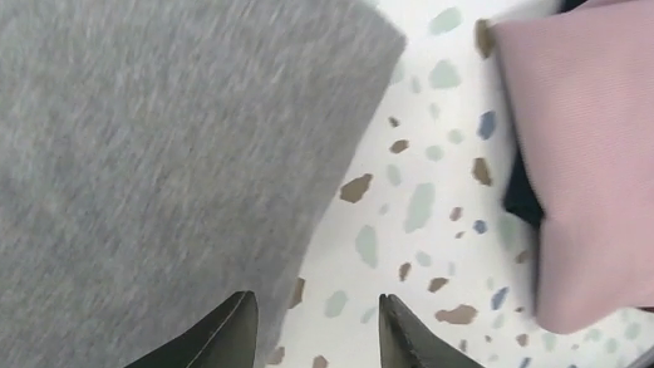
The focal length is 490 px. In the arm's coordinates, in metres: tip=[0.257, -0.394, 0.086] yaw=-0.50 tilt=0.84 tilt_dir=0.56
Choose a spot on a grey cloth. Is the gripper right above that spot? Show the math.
Grey cloth: at (157, 92)
Going straight down, the gripper lands at: (262, 271)
Offset right in the picture ≈ -0.036 m
Offset up in the picture ≈ 0.066 m
Picture right, in the arm's axes = (cos(yaw), sin(yaw)) = (cos(-0.50), sin(-0.50)) = (0.878, -0.479)
Picture up, in the arm's axes = (-sin(yaw), cos(yaw)) = (0.479, 0.878)
Move = offset right × picture right + offset up × picture up = -0.036 × (0.878, -0.479) + 0.066 × (0.479, 0.878) = (0.000, 0.075) m
Goal = tip + move = (0.257, -0.394) + (0.000, 0.075) = (0.257, -0.319) m
Length of the move = √(0.000² + 0.075²) = 0.075 m
Lined up (within 0.02 m)? 0.075 ≥ 0.02, so no
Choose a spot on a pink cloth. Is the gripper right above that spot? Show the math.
Pink cloth: at (620, 83)
Going straight down, the gripper lands at: (262, 271)
Offset right in the picture ≈ 0.186 m
Offset up in the picture ≈ 0.083 m
Picture right, in the arm's axes = (cos(yaw), sin(yaw)) = (cos(-0.50), sin(-0.50)) = (0.878, -0.479)
Picture up, in the arm's axes = (-sin(yaw), cos(yaw)) = (0.479, 0.878)
Move = offset right × picture right + offset up × picture up = 0.186 × (0.878, -0.479) + 0.083 × (0.479, 0.878) = (0.203, -0.016) m
Goal = tip + move = (0.257, -0.394) + (0.203, -0.016) = (0.460, -0.410) m
Length of the move = √(0.203² + (-0.016)²) = 0.204 m
Lined up (within 0.02 m)? 0.204 ≥ 0.02, so no
